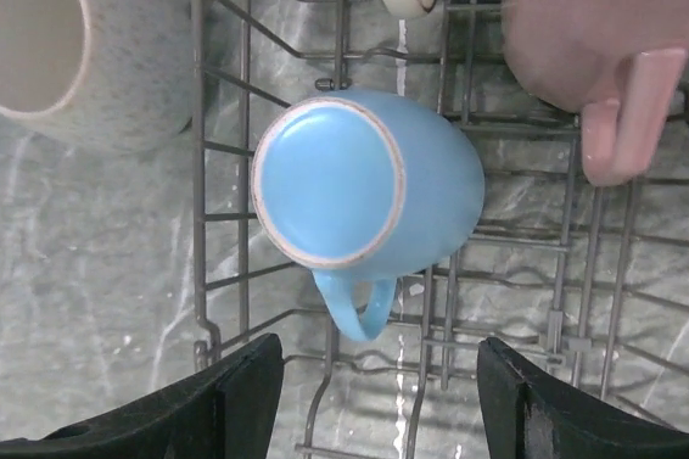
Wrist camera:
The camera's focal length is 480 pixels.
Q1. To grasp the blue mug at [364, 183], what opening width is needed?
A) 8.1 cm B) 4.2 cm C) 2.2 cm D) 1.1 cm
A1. A

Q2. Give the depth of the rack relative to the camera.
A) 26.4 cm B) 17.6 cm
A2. A

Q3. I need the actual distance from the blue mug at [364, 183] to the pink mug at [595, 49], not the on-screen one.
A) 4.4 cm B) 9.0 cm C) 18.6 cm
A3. B

